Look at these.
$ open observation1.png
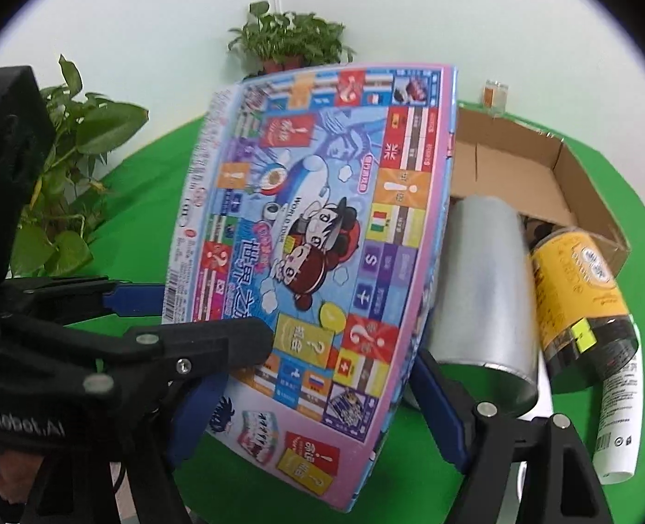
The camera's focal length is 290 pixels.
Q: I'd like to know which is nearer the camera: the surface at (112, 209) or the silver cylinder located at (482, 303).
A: The silver cylinder located at (482, 303).
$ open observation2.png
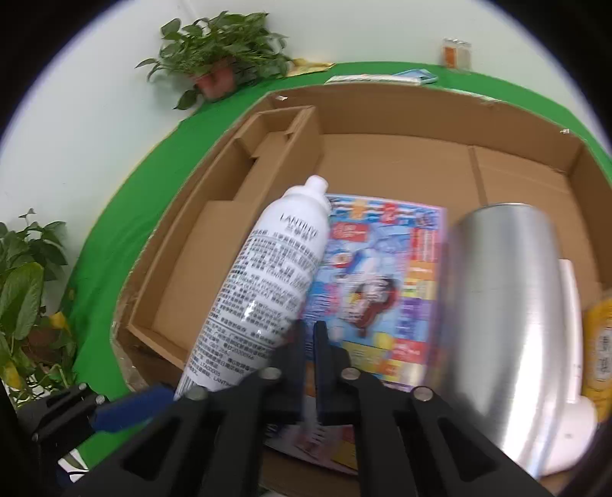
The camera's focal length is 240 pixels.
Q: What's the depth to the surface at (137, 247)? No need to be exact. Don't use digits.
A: Thirty-one centimetres.
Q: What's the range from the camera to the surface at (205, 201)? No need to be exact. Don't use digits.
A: Twenty-one centimetres.
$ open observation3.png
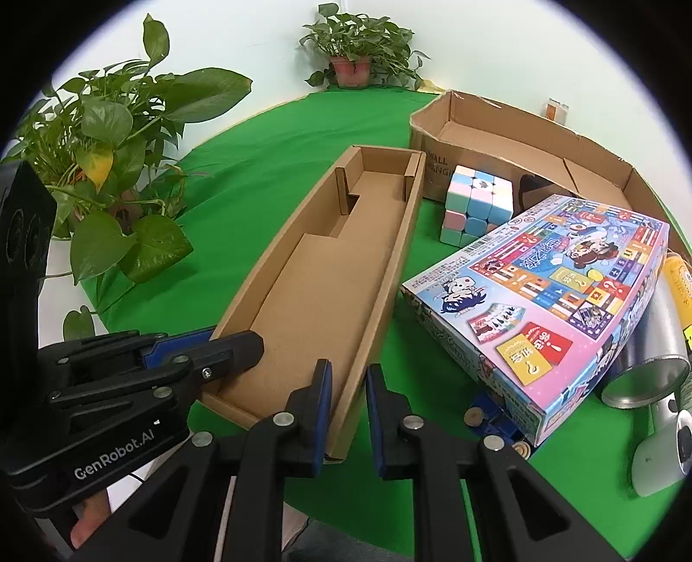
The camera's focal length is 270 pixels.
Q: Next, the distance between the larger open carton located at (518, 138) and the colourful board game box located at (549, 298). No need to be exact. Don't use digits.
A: Forty-nine centimetres.
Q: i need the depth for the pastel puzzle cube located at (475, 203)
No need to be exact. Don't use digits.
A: Nineteen centimetres.
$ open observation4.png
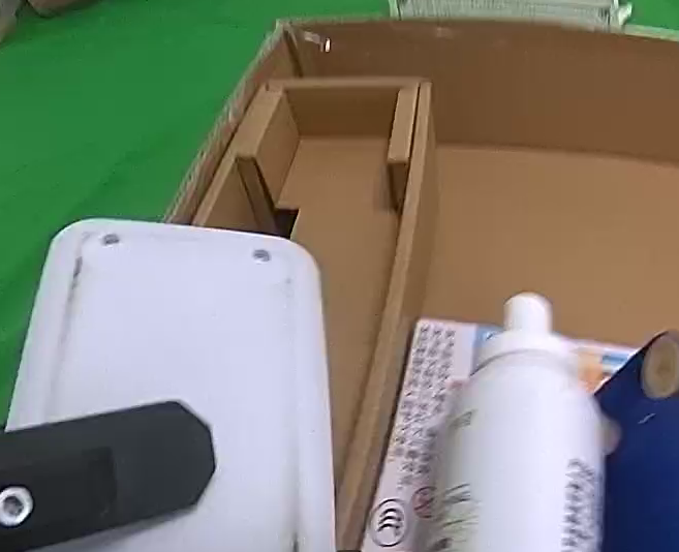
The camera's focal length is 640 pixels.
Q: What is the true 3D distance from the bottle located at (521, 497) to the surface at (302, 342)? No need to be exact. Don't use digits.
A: Six centimetres.
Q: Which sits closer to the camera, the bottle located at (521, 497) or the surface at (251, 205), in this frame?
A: The bottle located at (521, 497).
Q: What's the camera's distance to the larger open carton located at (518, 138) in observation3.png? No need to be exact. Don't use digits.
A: Thirty-nine centimetres.
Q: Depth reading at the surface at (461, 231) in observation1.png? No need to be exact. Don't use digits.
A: Sixteen centimetres.
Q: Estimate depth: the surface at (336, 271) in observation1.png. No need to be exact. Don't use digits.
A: Ten centimetres.
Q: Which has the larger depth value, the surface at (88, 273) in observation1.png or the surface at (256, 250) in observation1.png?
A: The surface at (88, 273) in observation1.png.
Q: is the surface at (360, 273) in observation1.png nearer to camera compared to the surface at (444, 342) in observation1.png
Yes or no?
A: Yes.
